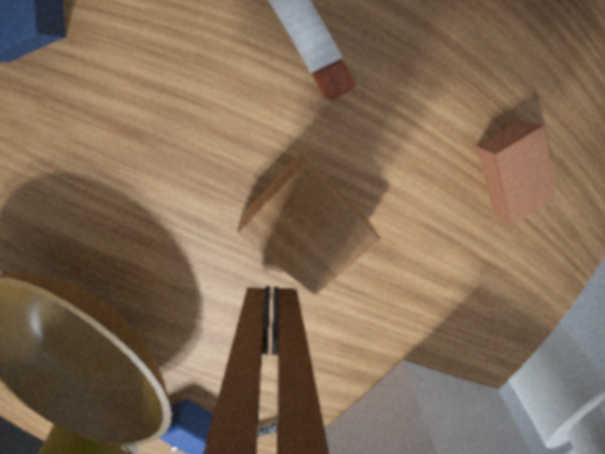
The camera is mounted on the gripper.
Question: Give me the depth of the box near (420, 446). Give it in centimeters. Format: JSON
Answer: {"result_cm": 10.4}

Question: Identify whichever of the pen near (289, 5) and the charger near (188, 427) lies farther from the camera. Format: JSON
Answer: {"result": "charger"}

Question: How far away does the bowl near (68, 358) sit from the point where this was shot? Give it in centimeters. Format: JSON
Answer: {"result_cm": 12.8}

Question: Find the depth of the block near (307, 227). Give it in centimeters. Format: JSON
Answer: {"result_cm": 9.5}

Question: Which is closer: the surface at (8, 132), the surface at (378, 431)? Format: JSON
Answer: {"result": "surface at (8, 132)"}

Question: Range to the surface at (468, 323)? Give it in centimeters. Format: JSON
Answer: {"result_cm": 13.9}

